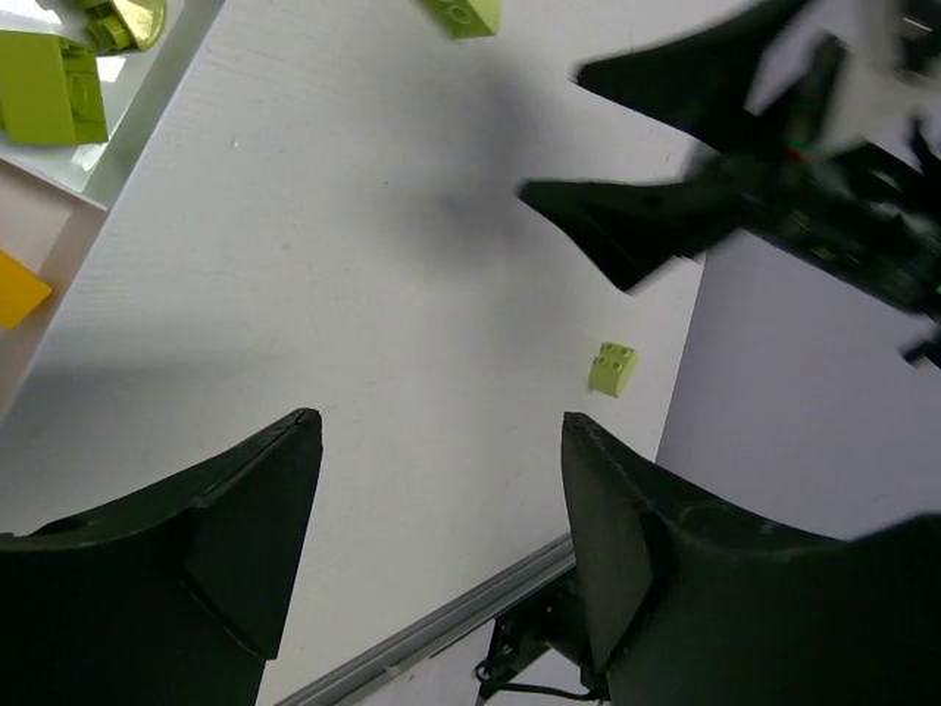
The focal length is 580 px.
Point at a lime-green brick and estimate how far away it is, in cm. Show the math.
Location: (50, 87)
Edges: (53, 36), (53, 143)
Apparent span = 143 - 36 = 107 px
True span ≈ 3.1 cm
Depth = focal length · true span / apparent span = 580 · 3.1 / 107 = 16.8 cm
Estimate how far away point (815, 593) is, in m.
0.046
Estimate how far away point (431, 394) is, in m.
0.408
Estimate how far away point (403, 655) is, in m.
0.478
